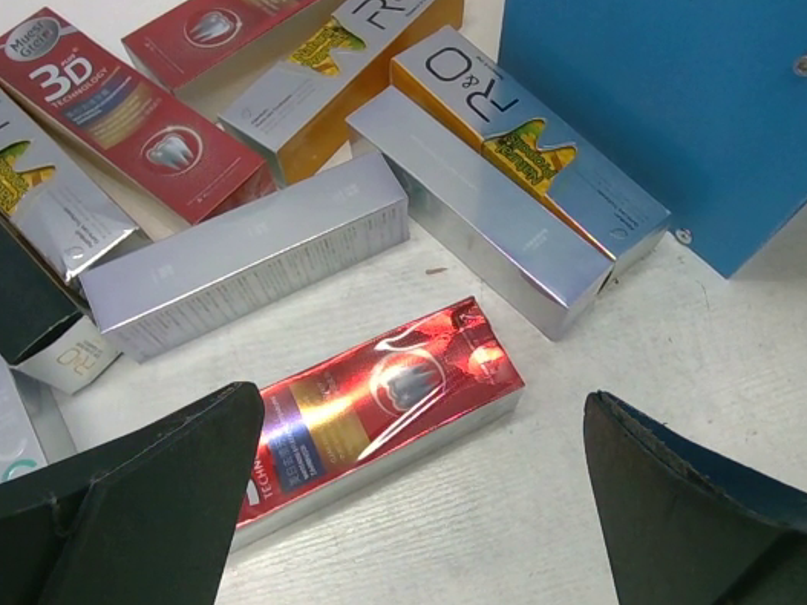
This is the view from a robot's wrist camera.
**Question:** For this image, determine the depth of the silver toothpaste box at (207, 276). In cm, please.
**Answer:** ~30.0 cm

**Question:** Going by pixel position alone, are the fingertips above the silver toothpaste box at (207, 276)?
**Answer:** no

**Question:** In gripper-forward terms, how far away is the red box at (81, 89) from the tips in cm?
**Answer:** ~25.1 cm

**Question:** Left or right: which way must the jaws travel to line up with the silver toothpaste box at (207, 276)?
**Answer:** left

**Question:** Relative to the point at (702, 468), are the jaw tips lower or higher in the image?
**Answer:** higher

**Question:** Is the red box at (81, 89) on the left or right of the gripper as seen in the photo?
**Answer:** left

